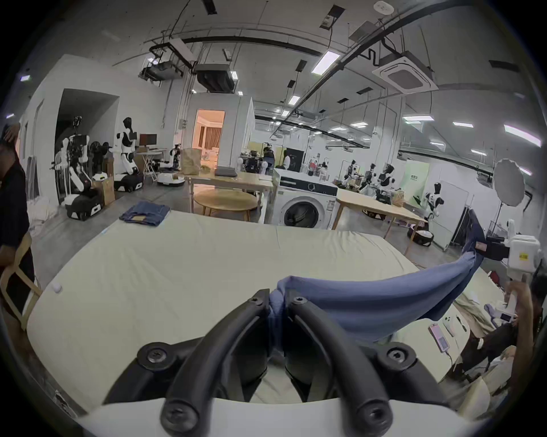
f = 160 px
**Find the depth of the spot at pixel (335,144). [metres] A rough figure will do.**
7.25

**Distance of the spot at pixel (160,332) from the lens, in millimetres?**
287

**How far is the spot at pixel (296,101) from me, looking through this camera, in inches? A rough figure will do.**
223

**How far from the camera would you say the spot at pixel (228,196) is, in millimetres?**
1883

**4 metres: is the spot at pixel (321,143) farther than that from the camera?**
yes

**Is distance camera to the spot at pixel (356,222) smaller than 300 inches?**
yes

